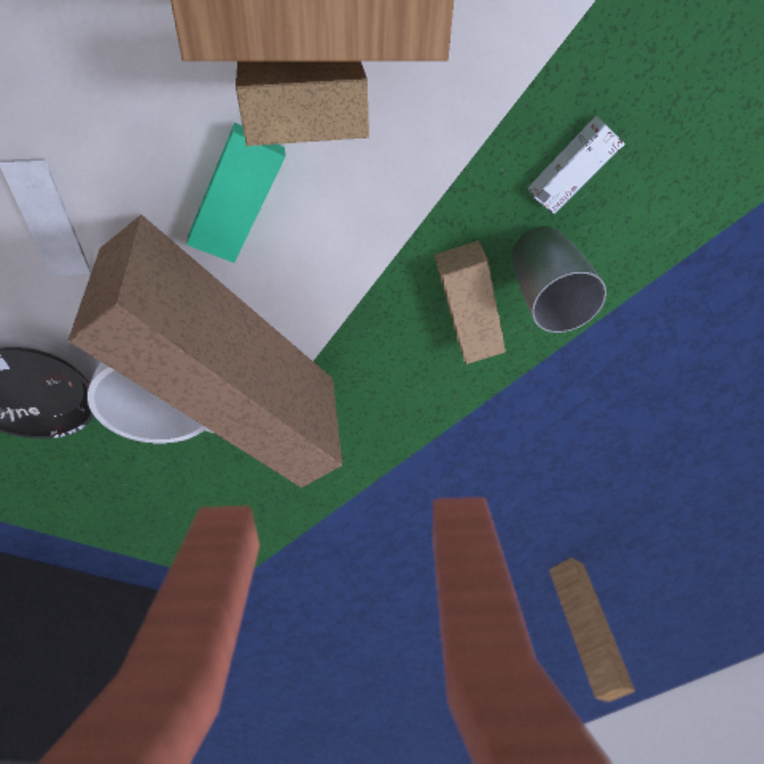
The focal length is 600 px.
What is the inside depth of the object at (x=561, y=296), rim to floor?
54 mm.
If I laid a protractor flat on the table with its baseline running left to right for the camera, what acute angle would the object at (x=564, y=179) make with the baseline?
52 deg.
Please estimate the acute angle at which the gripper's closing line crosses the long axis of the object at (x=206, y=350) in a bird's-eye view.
58 deg.
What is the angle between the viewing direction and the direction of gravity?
46 deg.
